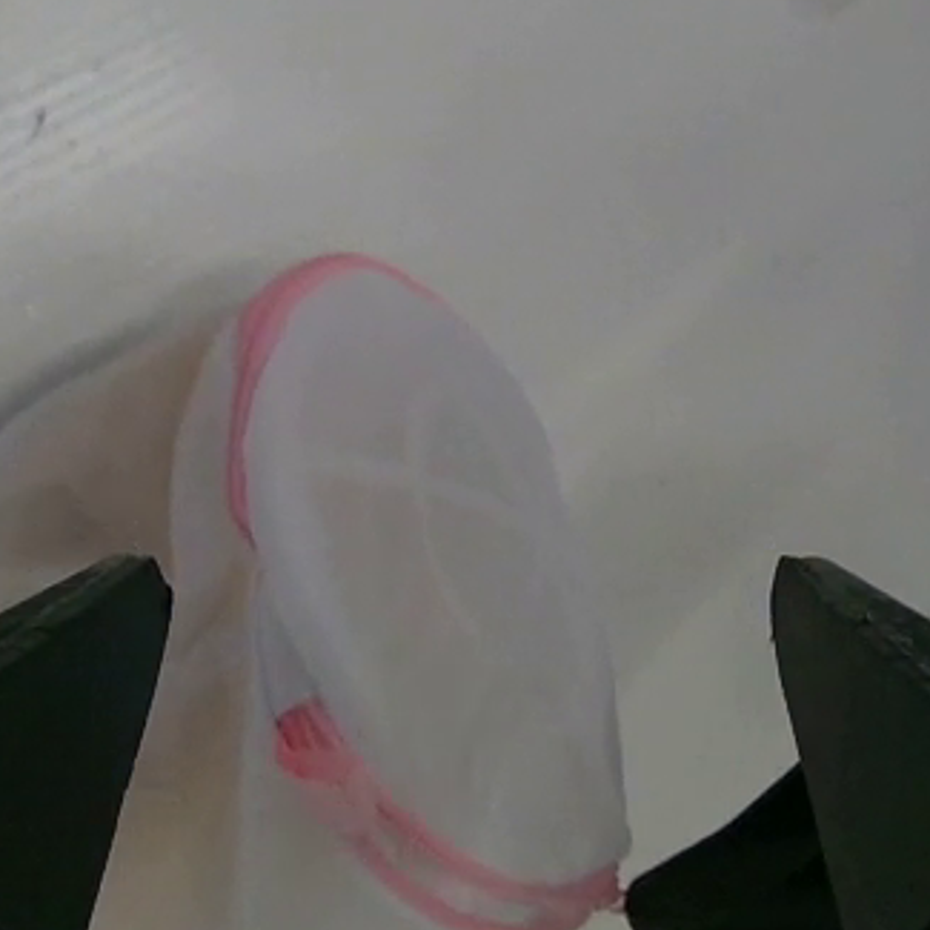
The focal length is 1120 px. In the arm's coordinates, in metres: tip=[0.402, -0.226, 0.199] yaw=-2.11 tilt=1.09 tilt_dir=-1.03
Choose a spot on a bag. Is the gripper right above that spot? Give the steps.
Bag: pixel (376, 808)
Where the gripper would land: (6, 520)
Gap right in the picture ≈ 0.025 m
Gap up in the picture ≈ -0.049 m
Picture right, in the arm's axes = (cos(yaw), sin(yaw)) = (cos(-2.11), sin(-2.11)) = (-0.513, -0.858)
Picture up, in the arm's axes = (-sin(yaw), cos(yaw)) = (0.858, -0.513)
Move = gap right · picture right + gap up · picture up = 0.025 · (-0.513, -0.858) + (-0.049) · (0.858, -0.513) = (-0.055, 0.004) m
Goal = tip + move = (0.402, -0.226) + (-0.055, 0.004) = (0.347, -0.222) m
Length of the move = √((-0.055)² + 0.004²) = 0.055 m
Lined up (within 0.02 m)? 0.055 ≥ 0.02, so no
